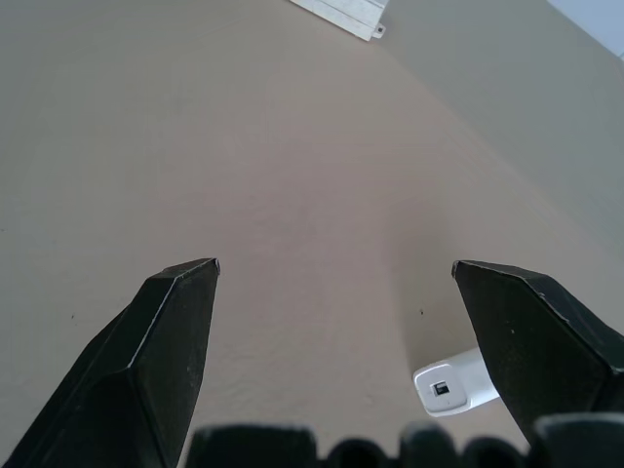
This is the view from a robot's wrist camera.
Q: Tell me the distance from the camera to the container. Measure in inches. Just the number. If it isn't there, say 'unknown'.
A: unknown
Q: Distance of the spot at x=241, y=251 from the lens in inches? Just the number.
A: 8.8
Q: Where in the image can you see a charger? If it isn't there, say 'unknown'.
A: x=456, y=382
